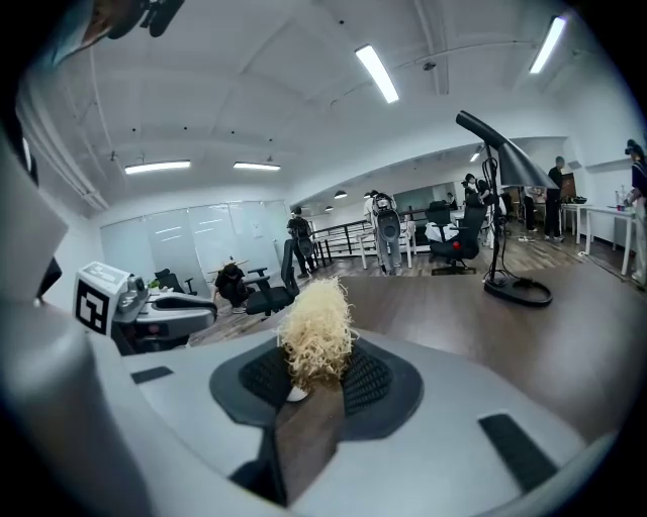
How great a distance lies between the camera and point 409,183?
151.35 inches

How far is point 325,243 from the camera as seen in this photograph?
4.43m

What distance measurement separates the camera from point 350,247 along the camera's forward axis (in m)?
4.39

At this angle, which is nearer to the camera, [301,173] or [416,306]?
[416,306]

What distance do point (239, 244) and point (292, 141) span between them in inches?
126.25

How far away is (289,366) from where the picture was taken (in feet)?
0.26

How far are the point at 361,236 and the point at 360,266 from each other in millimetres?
769

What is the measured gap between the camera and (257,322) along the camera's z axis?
1930 mm

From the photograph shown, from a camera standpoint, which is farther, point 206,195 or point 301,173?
point 301,173

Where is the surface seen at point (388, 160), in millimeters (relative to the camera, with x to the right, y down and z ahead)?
(1540, -2164, 3008)

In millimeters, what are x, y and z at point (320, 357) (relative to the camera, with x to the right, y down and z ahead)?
(0, 59, 76)

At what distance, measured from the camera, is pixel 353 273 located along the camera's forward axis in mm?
3062

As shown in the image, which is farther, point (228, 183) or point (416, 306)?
point (228, 183)

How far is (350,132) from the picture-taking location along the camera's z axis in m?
3.18

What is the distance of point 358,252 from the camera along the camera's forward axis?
14.293ft

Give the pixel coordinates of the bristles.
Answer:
(315,330)

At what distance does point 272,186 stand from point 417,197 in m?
4.60

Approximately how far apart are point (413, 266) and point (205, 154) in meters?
5.43
